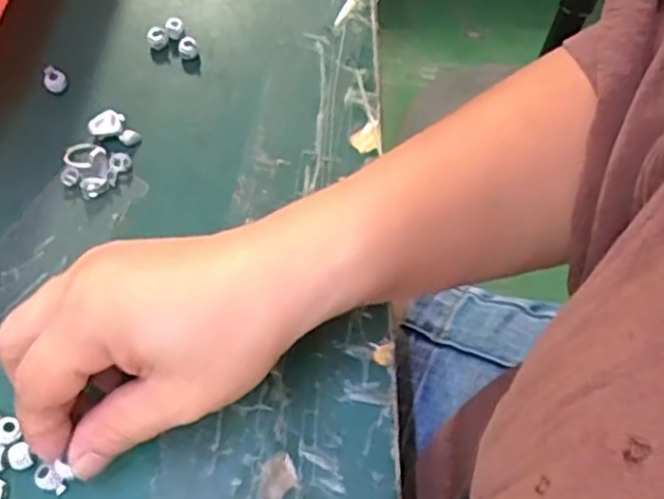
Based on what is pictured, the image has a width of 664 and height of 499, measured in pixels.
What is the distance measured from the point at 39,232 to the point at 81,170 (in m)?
0.035

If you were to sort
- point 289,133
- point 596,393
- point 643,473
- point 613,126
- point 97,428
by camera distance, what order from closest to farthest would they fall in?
point 643,473 → point 596,393 → point 97,428 → point 613,126 → point 289,133

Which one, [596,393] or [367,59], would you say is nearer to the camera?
[596,393]

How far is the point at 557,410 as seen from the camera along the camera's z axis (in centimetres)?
21.0

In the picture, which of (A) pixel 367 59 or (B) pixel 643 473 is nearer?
(B) pixel 643 473

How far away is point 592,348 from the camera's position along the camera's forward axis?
20.8 centimetres

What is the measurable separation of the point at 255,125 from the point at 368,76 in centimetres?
6.5

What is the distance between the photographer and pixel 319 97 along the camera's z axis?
366 millimetres

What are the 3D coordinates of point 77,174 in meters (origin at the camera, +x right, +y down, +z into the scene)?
(-0.122, -0.036, 0.339)

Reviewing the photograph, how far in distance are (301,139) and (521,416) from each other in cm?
18.1

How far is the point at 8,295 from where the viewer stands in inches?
12.54

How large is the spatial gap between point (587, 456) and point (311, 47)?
26.1cm

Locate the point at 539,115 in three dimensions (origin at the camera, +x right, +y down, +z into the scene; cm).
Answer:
(8.5, -5.5, 29.7)

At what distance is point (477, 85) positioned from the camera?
4.195 ft

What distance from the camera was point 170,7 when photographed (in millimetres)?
386

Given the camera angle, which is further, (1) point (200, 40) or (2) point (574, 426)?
(1) point (200, 40)

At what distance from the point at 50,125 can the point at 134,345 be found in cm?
17.4

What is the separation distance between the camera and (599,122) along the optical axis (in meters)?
0.281

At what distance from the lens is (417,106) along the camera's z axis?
1.303 m

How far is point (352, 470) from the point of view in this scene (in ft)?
0.941

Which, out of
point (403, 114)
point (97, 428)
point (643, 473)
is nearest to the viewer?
point (643, 473)

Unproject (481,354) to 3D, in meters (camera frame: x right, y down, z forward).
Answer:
(0.089, 0.063, 0.434)

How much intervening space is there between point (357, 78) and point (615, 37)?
5.17 inches
